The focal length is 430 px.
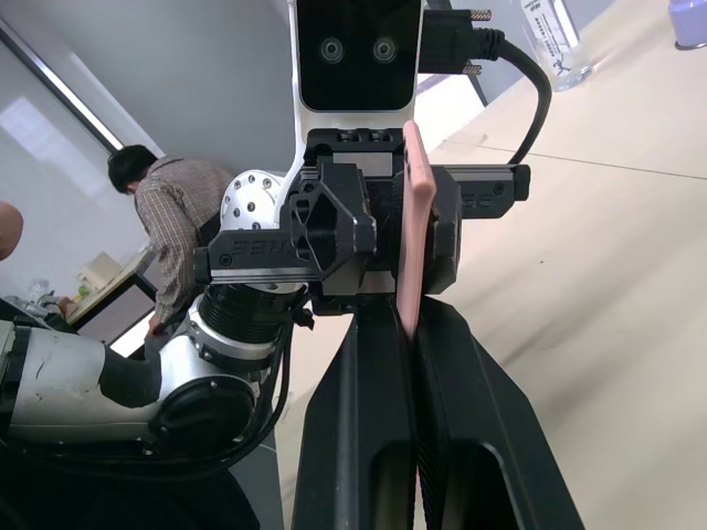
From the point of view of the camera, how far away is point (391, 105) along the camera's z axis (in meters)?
0.158

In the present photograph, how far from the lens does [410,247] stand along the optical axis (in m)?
0.078

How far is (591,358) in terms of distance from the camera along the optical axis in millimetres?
255

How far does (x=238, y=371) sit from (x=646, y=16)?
2.360 feet

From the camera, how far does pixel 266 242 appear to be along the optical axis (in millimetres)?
138

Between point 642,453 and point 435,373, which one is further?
point 642,453

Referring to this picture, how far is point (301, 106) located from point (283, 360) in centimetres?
20.6

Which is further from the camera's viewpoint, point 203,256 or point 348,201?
point 203,256

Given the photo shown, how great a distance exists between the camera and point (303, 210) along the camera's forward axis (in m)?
0.118

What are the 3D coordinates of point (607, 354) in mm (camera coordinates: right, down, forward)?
(151, 52, 251)

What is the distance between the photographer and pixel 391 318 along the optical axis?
78 mm

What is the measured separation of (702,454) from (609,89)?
45.6 cm

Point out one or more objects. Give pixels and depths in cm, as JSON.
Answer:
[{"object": "strap", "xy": [414, 210], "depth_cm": 7.0}]

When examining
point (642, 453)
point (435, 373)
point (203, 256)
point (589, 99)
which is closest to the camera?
point (435, 373)

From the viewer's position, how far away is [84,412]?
250mm

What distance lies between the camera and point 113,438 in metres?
0.265

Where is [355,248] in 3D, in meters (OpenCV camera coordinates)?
(0.001, -0.003, 0.083)

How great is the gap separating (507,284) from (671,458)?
0.577ft
